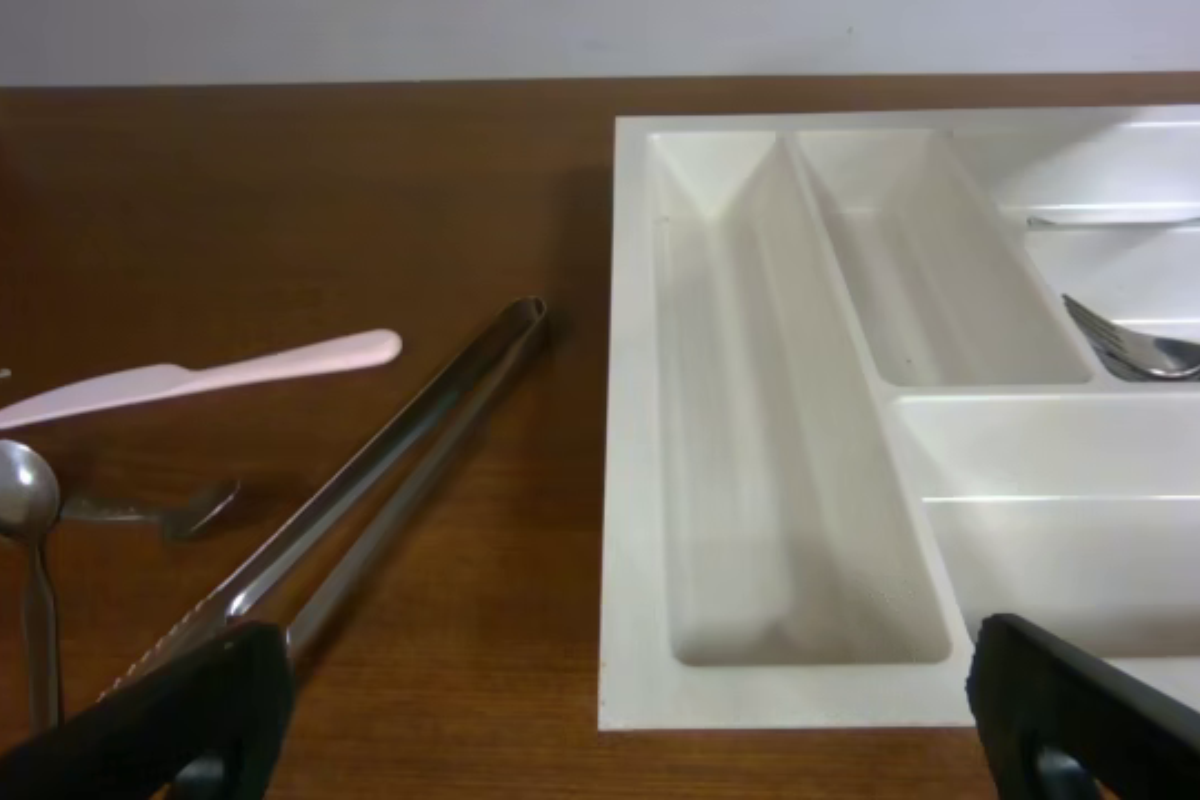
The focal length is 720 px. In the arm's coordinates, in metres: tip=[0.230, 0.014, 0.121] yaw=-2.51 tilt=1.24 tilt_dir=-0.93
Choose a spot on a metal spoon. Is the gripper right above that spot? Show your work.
Metal spoon: pixel (14, 478)
Where the gripper would land: below the image
Gap right in the image ≈ -0.234 m
Gap up in the image ≈ 0.122 m
Image right, in the arm's axes = (cos(yaw), sin(yaw)) = (cos(-2.51), sin(-2.51)) = (-0.807, -0.590)
Image up, in the arm's axes = (-sin(yaw), cos(yaw)) = (0.590, -0.807)
Move = gap right * image right + gap up * image up = -0.234 * (-0.807, -0.590) + 0.122 * (0.590, -0.807) = (0.261, 0.040) m
Goal = tip + move = (0.230, 0.014) + (0.261, 0.040) = (0.491, 0.054) m
Distance to move = sqrt(0.261^2 + 0.040^2) = 0.264 m
Lined up (within 0.02 m)? 0.264 >= 0.02, so no
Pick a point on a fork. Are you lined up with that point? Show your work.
Fork: pixel (1170, 356)
Where the gripper would land: below the image
Gap right in the image ≈ 0.240 m
Gap up in the image ≈ 0.203 m
Image right, in the arm's axes = (cos(yaw), sin(yaw)) = (cos(-2.51), sin(-2.51)) = (-0.807, -0.590)
Image up, in the arm's axes = (-sin(yaw), cos(yaw)) = (0.590, -0.807)
Move = gap right * image right + gap up * image up = 0.240 * (-0.807, -0.590) + 0.203 * (0.590, -0.807) = (-0.074, -0.305) m
Goal = tip + move = (0.230, 0.014) + (-0.074, -0.305) = (0.156, -0.291) m
Distance to move = sqrt((-0.074)^2 + (-0.305)^2) = 0.314 m
Lined up (within 0.02 m)? 0.314 >= 0.02, so no
